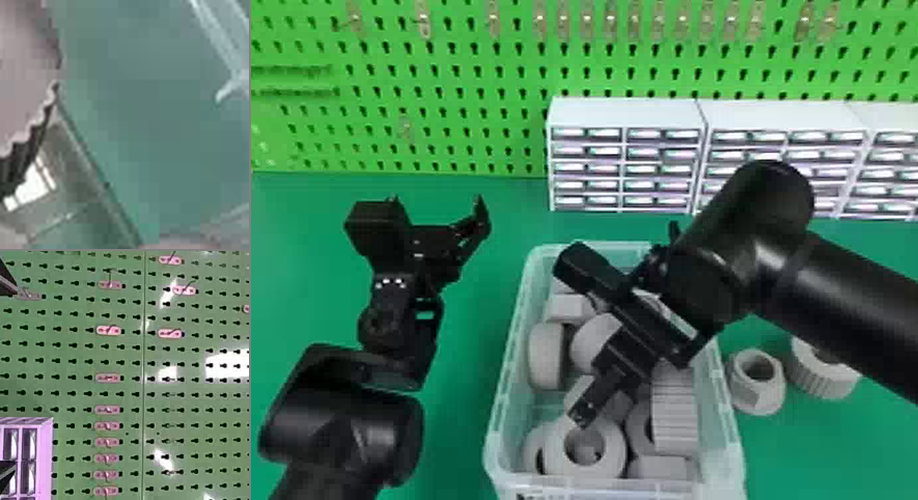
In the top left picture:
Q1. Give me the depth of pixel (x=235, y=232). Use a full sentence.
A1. The photo places pixel (x=235, y=232) at a depth of 19.2 centimeters.

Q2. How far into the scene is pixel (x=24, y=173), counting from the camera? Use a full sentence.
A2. Looking through the camera, pixel (x=24, y=173) is about 27.5 centimeters away.

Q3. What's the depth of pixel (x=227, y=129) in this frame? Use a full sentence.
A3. From the lens, pixel (x=227, y=129) is about 17.3 centimeters away.

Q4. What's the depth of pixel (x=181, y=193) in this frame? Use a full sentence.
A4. The camera is separated from pixel (x=181, y=193) by 21.7 centimeters.

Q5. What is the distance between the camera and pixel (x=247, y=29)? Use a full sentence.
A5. From the lens, pixel (x=247, y=29) is about 16.3 centimeters away.

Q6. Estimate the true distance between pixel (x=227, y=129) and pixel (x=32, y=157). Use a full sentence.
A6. The distance of pixel (x=227, y=129) from pixel (x=32, y=157) is about 12.5 centimeters.

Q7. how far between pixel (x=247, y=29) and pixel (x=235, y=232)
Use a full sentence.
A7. Pixel (x=235, y=232) lies at a distance from pixel (x=247, y=29) of about 7.2 centimeters.

